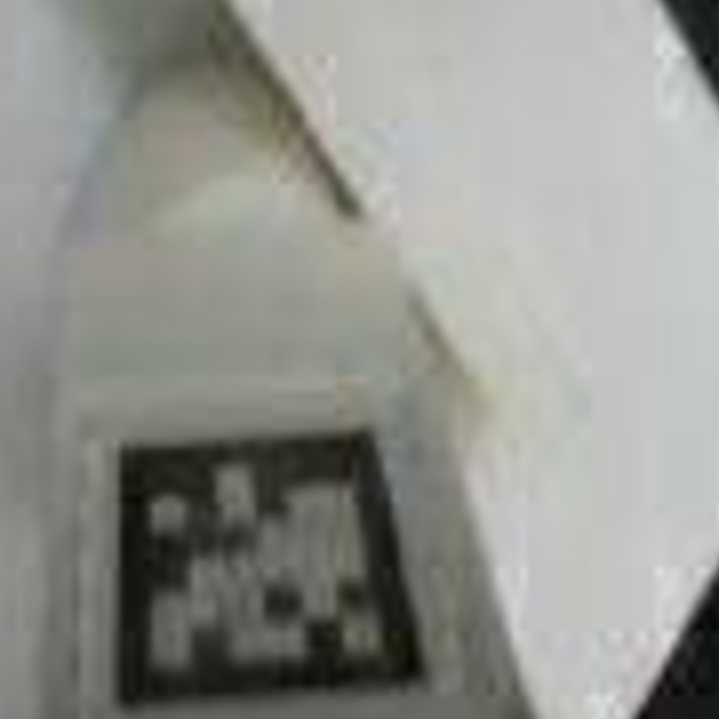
### Compute the depth of pixel (715,507) in camera coordinates. [cm] Round it.
14

### how far away is pixel (347,91) from the camera in this shot
[cm] Round it.
12

### How much distance separates the camera from pixel (707,267)? [cm] Round it.
13

### the depth at pixel (683,163)? [cm] Round it.
13

### please estimate depth for pixel (59,155)
[cm] Round it.
14

### Checking: how far is pixel (35,347) from my camera right now? [cm] Round it.
15

### Distance of pixel (83,163) from the lens? [cm] Round it.
14

### What is the Euclidean distance between pixel (683,163) and pixel (59,155)? [cm] Round it.
7

